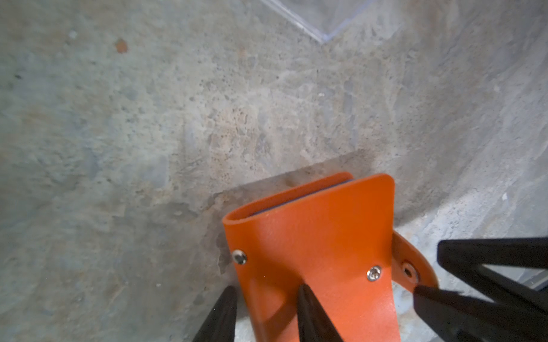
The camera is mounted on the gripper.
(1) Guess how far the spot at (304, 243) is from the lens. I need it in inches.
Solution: Estimated at 3.4 in.
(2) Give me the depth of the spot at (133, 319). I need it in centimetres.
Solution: The depth is 7.9 cm.
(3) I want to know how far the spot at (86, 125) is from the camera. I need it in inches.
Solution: Its depth is about 2.5 in.
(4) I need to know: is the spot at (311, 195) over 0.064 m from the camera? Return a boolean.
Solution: true
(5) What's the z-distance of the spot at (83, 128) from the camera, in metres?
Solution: Somewhere near 0.064 m.
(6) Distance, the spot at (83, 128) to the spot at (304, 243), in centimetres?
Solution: About 8.9 cm.
